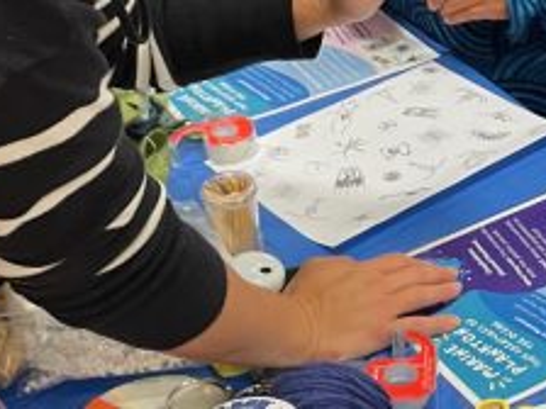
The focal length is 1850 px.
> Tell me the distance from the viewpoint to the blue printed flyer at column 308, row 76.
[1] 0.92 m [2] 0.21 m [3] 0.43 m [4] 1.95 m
4
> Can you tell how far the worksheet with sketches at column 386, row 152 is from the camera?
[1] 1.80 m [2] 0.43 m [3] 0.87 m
1
